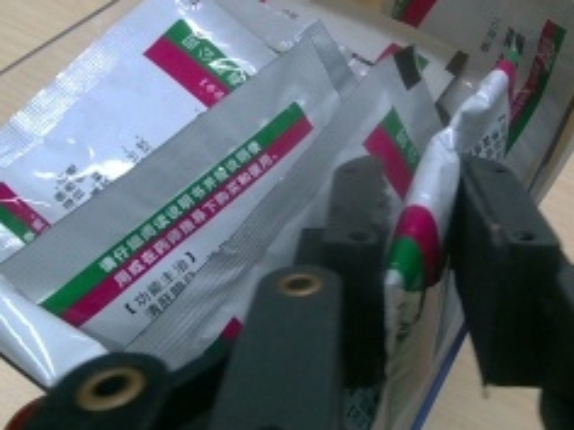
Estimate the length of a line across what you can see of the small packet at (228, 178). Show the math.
True size ≈ 6.8 cm
Edge pixels: (53, 312), (346, 90)
Apparent size = √((346 − 53)² + (312 − 90)²) = 368 px
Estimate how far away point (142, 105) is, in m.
0.126
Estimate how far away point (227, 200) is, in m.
0.099
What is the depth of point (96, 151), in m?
0.122
